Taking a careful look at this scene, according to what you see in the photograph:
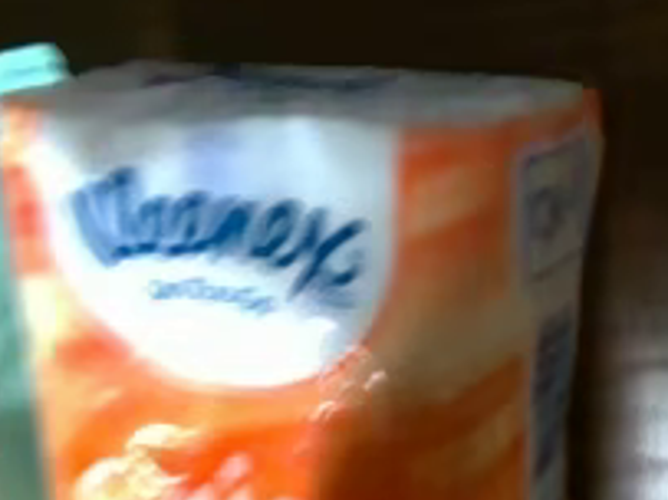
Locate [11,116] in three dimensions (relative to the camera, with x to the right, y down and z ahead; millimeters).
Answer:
(-28, -12, 105)

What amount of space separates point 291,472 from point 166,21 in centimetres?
5.9

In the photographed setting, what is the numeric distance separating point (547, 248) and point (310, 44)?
40 millimetres

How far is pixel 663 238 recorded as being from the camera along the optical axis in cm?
10.8

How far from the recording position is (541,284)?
97 mm

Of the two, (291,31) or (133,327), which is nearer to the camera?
(133,327)

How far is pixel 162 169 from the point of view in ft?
0.314

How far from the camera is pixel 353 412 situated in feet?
0.310

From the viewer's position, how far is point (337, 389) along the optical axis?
9.4 centimetres

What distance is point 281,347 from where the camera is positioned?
95 millimetres

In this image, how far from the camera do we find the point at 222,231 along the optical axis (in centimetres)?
9.4

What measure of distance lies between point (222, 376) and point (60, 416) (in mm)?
20

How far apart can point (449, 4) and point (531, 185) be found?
29mm

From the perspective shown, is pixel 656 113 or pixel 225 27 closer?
pixel 656 113

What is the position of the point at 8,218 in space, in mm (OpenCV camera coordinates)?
(-29, -3, 108)

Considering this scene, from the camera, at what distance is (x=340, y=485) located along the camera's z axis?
97mm

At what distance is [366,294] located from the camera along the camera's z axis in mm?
90

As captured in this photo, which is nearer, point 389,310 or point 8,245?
point 389,310

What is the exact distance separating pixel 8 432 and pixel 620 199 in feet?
0.226

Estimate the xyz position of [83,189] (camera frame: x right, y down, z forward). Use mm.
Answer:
(-21, -5, 100)
